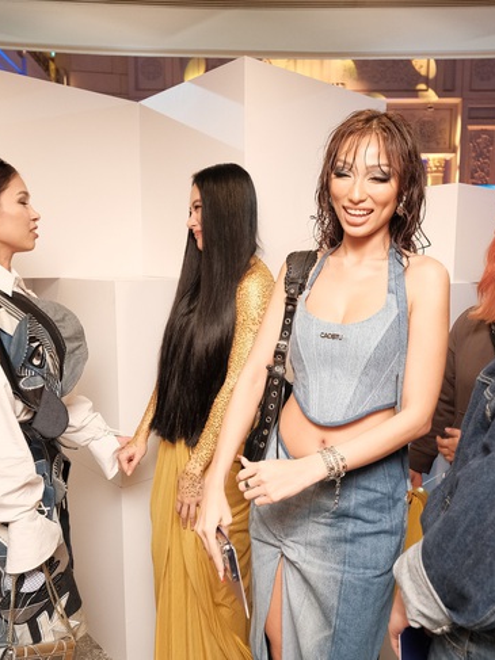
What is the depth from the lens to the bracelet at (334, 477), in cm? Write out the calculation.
Edges: (322, 448), (338, 503)
Physical size across the view ≈ 10.4 cm
Size in pixels = √((338 - 322)² + (503 - 448)²) = 57 px
Focal length ≈ 520 px
Depth = focal length × physical size / size in pixels = 520 × 10.4 / 57 = 94.9 cm
